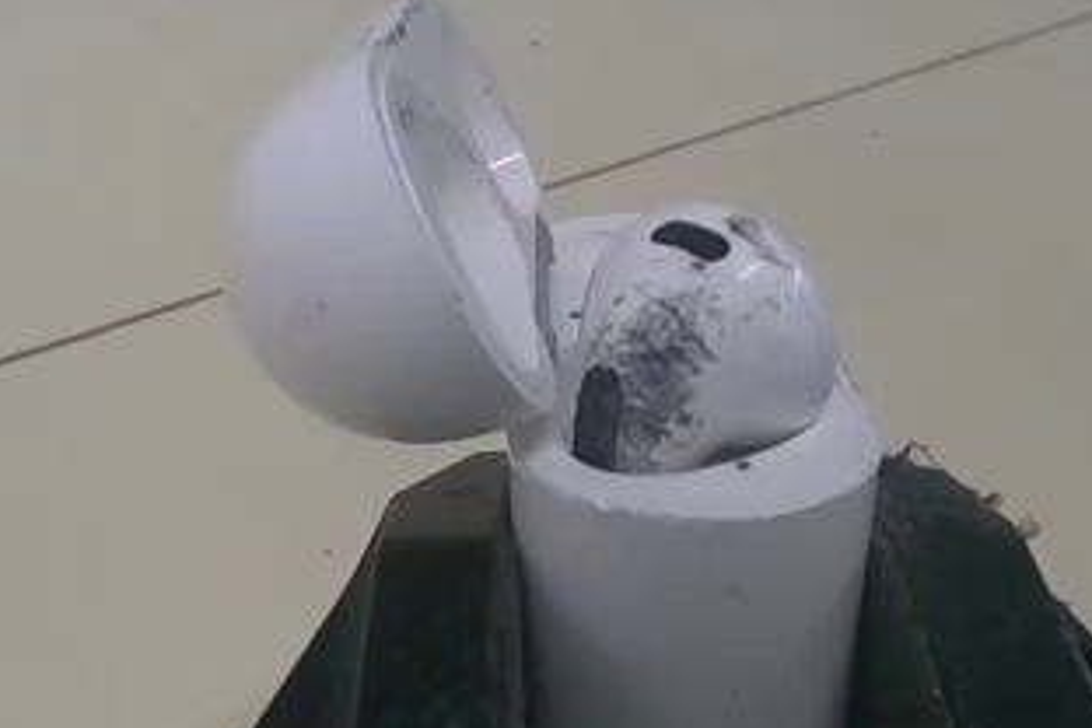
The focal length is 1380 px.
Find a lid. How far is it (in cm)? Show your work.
Pixel: (386, 232)
Endpoints: (308, 82), (474, 433)
Apparent span = sqrt((474 - 308)^2 + (433 - 82)^2) = 388 px
Real span: about 2.0 cm
Distance from the camera = focal length * real span / apparent span = 1380 * 2.0 / 388 = 7.1 cm
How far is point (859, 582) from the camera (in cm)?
7.5
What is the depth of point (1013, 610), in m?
0.070
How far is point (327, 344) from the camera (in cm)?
6.9
